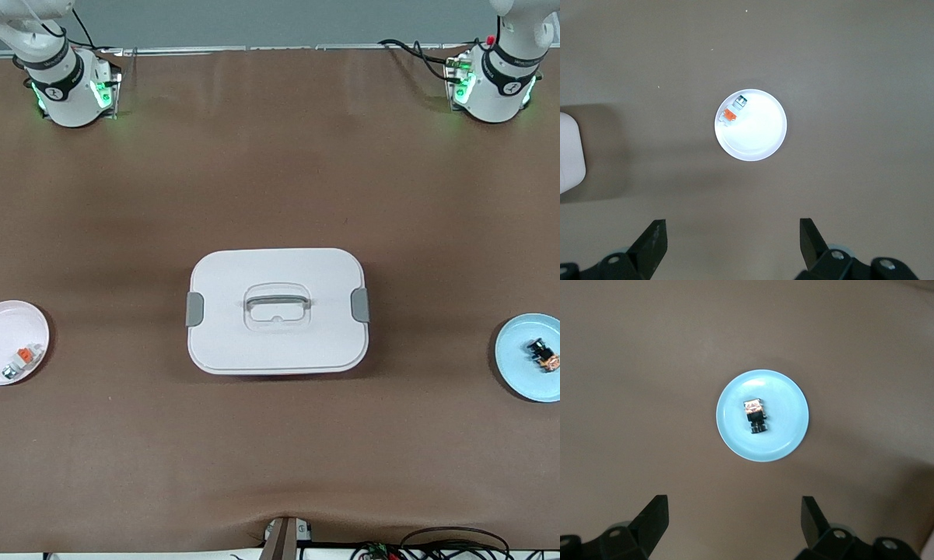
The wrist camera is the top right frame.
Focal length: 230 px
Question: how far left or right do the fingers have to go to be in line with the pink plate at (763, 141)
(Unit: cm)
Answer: Roughly 6 centimetres right for the pink plate at (763, 141).

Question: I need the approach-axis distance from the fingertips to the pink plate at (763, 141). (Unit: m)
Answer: The pink plate at (763, 141): 0.43 metres.

